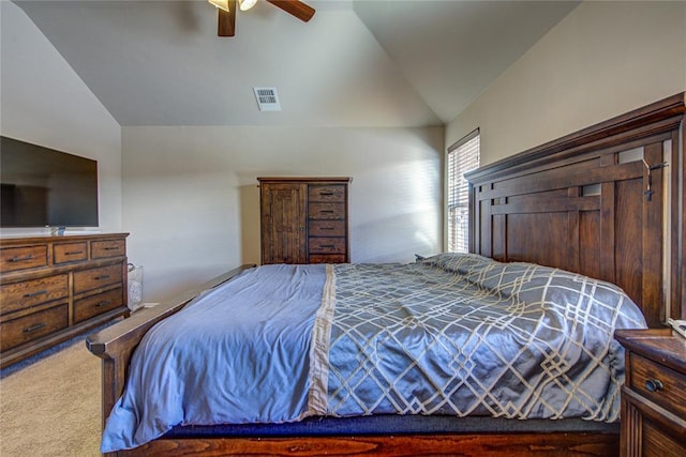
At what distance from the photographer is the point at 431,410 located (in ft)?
3.60

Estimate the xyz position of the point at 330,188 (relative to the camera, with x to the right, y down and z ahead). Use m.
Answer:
(-0.14, -0.46, 3.50)

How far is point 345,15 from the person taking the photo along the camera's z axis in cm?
279

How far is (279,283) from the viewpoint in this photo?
2033 mm

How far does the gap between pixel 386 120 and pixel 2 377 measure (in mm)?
4267

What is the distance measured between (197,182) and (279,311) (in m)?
3.27

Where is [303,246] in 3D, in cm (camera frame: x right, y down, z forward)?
(-45, 21, 350)

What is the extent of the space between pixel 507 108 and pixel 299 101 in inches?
89.7

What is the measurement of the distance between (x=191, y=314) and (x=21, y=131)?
3043 mm

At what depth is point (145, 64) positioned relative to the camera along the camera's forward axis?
3.23 m

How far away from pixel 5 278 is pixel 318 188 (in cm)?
267

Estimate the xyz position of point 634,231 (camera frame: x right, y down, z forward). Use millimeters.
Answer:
(1212, 13, 1255)

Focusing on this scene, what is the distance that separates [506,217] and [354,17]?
88.9 inches

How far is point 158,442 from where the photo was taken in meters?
1.11

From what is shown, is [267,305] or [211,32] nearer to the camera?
[267,305]

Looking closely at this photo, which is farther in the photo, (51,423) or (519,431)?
(51,423)

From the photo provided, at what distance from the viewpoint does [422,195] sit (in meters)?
4.02

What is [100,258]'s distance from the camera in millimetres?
3014

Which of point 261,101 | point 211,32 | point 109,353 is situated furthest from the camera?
point 261,101

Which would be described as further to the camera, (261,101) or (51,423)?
(261,101)

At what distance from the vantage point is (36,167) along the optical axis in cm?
268

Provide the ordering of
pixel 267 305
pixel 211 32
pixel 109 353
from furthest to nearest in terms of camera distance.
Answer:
pixel 211 32 → pixel 267 305 → pixel 109 353

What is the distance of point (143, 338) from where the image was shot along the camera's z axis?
1177 millimetres
